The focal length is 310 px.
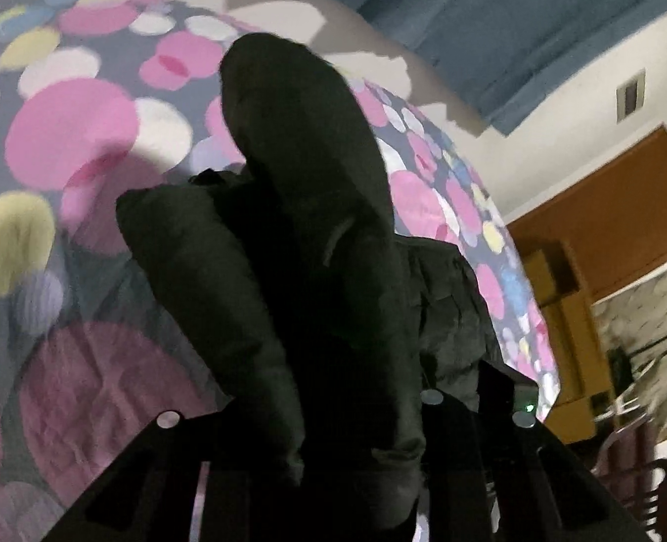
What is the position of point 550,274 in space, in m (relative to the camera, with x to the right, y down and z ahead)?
(1.258, 0.023, 1.471)

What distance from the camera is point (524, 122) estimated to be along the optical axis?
107.0 cm

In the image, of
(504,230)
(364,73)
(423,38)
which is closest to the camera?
(423,38)

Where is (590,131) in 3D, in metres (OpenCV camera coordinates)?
(1.445, -0.794, 1.151)

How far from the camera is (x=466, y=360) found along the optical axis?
1.128ft

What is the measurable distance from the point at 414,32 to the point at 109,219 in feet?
2.39

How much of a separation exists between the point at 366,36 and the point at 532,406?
84.8 centimetres

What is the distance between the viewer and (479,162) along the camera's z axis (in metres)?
1.32

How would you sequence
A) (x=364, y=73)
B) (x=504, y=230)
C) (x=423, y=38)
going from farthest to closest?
1. (x=504, y=230)
2. (x=364, y=73)
3. (x=423, y=38)

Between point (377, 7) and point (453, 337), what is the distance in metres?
0.67

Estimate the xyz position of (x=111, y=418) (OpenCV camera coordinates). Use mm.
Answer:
(-155, 102, 154)

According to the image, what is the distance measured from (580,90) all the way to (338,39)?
114.1 centimetres

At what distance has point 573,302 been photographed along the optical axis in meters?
1.35

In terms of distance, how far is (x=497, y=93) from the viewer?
779mm

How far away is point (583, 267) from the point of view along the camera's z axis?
1.56 metres

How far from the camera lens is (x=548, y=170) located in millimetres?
1469

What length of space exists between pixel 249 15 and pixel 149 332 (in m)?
0.69

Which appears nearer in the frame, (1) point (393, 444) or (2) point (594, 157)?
(1) point (393, 444)

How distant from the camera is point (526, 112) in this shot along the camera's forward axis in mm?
883

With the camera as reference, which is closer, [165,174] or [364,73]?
[165,174]

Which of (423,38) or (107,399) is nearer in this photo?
(107,399)

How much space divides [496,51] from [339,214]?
93.7 cm

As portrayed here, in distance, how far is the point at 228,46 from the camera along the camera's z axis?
0.39 m
